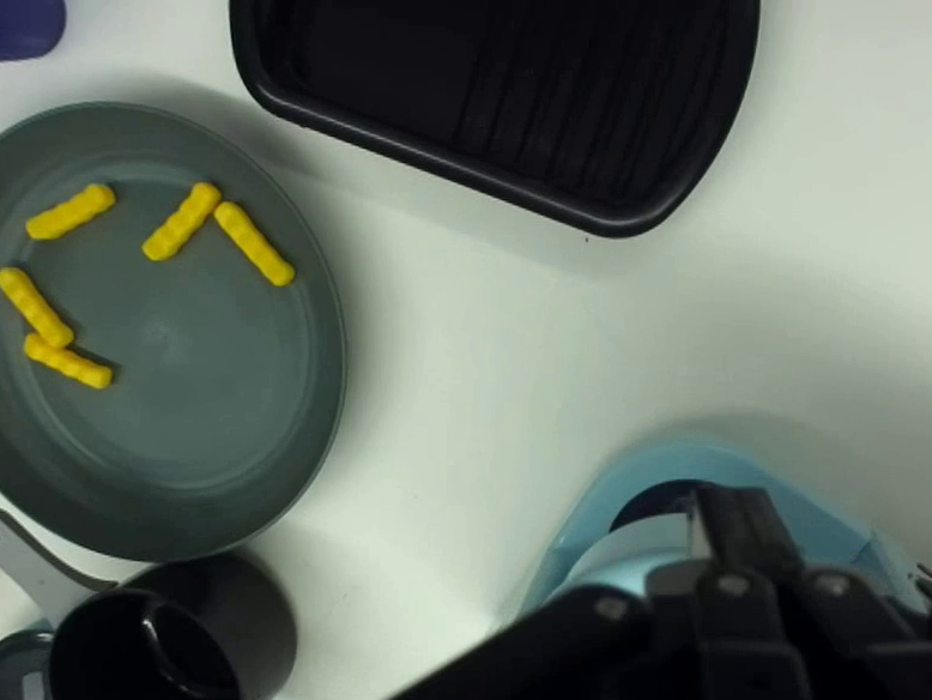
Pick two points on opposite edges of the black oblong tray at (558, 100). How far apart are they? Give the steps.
Actual size ≈ 22.6 cm
Edge pixels: (285, 118), (733, 118)
Apparent size = 733 - 285 = 448 px
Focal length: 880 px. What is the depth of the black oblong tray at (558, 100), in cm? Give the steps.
Distance = focal length * actual size / apparent size = 880 * 22.6 / 448 = 44.4 cm
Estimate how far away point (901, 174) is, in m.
0.436
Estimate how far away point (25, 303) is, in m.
0.501
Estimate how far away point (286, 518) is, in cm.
52.7
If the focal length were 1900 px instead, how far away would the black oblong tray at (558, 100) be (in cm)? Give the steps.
Distance = focal length * actual size / apparent size = 1900 * 22.6 / 448 = 95.8 cm
